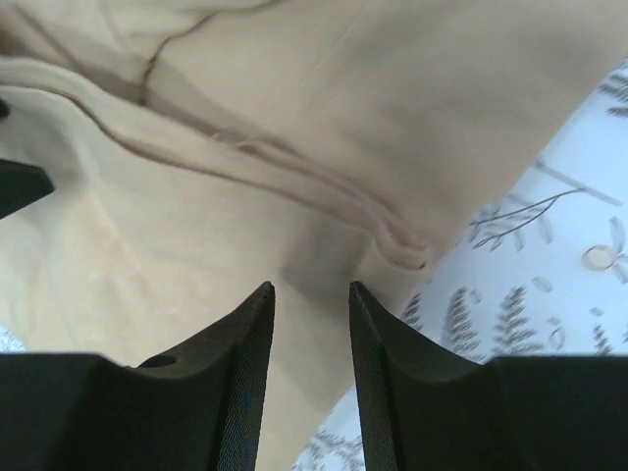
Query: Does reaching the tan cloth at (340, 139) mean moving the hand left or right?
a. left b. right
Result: b
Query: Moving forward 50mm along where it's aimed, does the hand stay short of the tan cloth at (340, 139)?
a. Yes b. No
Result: b
